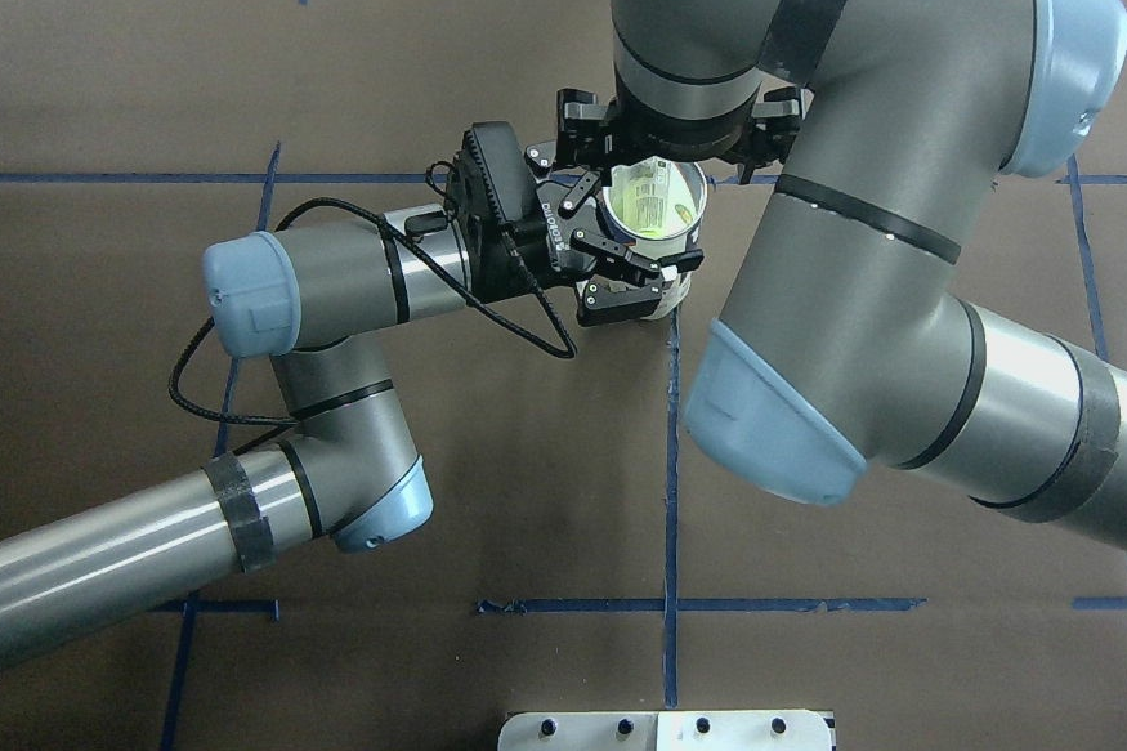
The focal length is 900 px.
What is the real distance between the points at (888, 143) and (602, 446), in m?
0.546
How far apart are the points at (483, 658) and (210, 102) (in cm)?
62.2
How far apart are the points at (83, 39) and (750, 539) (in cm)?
85.5
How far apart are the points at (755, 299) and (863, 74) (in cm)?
8.9
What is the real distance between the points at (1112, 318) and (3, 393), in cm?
102.4
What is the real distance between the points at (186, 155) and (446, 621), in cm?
53.0
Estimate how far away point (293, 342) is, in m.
0.563
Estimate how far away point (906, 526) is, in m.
0.784
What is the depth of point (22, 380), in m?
0.820
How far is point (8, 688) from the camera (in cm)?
72.9
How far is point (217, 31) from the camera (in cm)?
95.4
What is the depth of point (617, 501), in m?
0.787
